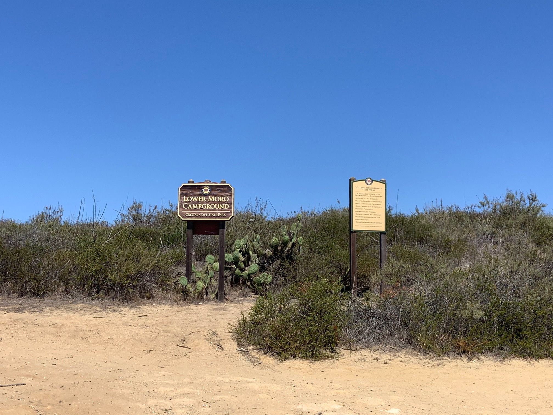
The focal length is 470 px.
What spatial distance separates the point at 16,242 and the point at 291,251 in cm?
615

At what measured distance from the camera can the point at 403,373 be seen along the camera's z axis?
5812 mm

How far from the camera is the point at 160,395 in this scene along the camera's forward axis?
4.85 m

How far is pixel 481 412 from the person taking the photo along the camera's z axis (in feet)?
15.1

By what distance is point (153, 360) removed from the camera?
6.20 meters

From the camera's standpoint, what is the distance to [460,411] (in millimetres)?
4598

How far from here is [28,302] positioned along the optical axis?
8.34 metres

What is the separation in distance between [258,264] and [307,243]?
1537mm

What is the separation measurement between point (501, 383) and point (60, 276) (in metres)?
7.61

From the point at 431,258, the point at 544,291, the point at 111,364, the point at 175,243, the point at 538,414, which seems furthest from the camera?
the point at 175,243

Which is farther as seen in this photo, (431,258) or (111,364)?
(431,258)

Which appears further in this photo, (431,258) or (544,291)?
(431,258)

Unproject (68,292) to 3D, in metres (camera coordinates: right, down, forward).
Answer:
(-3.96, 1.63, 8.95)

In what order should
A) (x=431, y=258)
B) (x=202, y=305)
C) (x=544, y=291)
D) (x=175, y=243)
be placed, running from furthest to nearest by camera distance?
(x=175, y=243)
(x=431, y=258)
(x=202, y=305)
(x=544, y=291)

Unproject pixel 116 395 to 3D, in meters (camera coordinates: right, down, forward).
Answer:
(-1.63, 1.92, 4.79)

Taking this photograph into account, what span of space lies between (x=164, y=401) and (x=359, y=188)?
6259mm

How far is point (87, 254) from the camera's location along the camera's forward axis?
9.02m

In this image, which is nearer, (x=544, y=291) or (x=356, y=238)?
(x=544, y=291)

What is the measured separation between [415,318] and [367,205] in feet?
11.4

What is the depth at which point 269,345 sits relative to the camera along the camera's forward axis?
6.40 m

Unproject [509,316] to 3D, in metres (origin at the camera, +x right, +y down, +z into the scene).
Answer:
(3.31, 1.54, 6.65)

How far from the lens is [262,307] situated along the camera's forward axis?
22.5ft

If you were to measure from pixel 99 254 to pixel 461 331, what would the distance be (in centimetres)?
653
